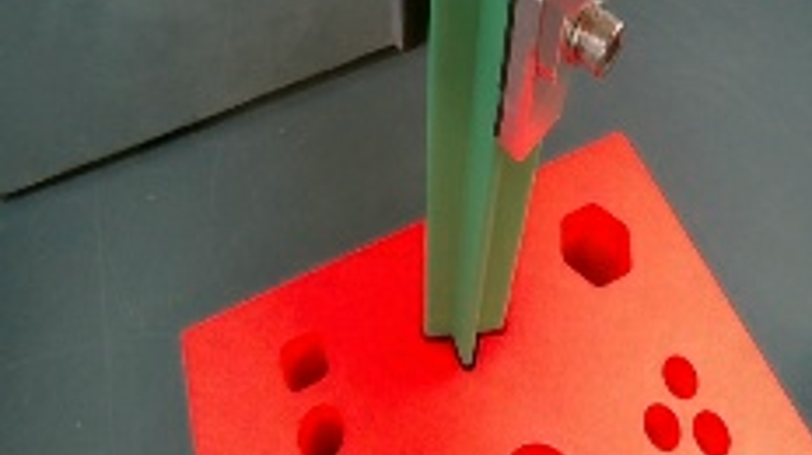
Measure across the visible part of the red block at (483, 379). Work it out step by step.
Actual size ≈ 24.5 cm
Edges: (190, 379), (775, 379)
Size in pixels = 775 − 190 = 585 px
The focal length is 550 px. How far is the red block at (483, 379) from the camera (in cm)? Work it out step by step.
Depth = focal length × actual size ÷ size in pixels = 550 × 24.5 ÷ 585 = 23.0 cm
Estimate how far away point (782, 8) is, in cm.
42.4
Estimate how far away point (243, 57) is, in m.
0.348
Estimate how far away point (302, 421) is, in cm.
21.9
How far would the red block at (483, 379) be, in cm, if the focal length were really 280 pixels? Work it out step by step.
Depth = focal length × actual size ÷ size in pixels = 280 × 24.5 ÷ 585 = 11.7 cm
